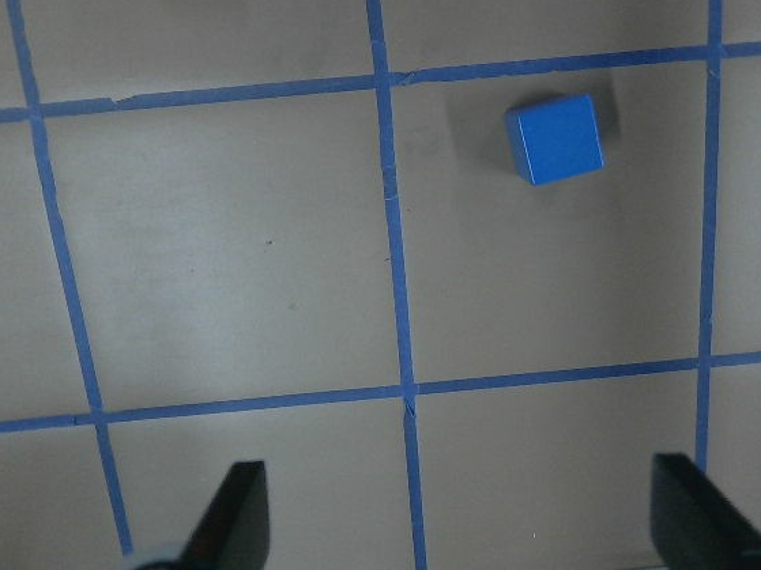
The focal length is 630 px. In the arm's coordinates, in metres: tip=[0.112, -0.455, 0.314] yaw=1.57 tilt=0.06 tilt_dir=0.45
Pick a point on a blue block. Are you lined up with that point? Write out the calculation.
Blue block: at (552, 135)
Going straight down, the gripper lands at: (413, 249)
Offset right in the image ≈ 0.089 m
Offset up in the image ≈ 0.082 m
Image right, in the arm's axes = (cos(yaw), sin(yaw)) = (cos(1.57), sin(1.57)) = (0.001, 1.000)
Image up, in the arm's axes = (-sin(yaw), cos(yaw)) = (-1.000, 0.001)
Move = offset right * image right + offset up * image up = 0.089 * (0.001, 1.000) + 0.082 * (-1.000, 0.001) = (-0.082, 0.089) m
New position = tip + move = (0.112, -0.455) + (-0.082, 0.089) = (0.030, -0.366) m
Length of the move = sqrt((-0.082)^2 + 0.089^2) = 0.121 m
Lined up (within 0.02 m)? 0.121 >= 0.02, so no
